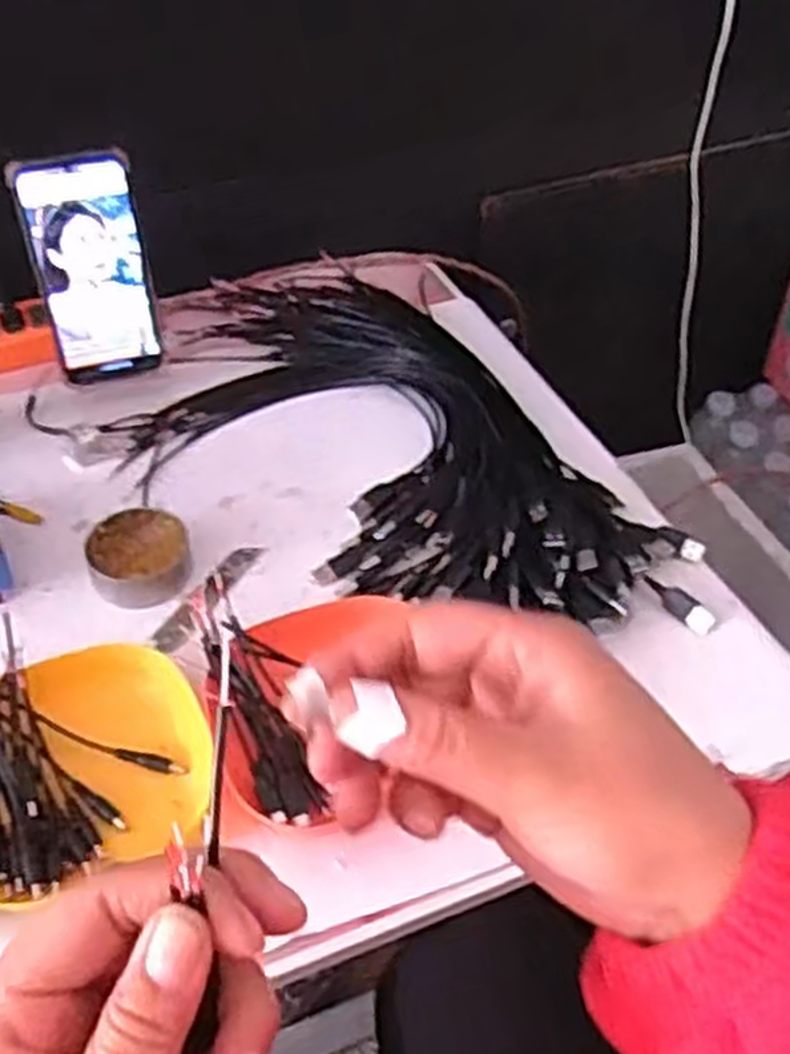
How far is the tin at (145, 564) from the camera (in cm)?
64.2
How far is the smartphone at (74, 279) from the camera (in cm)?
72.1
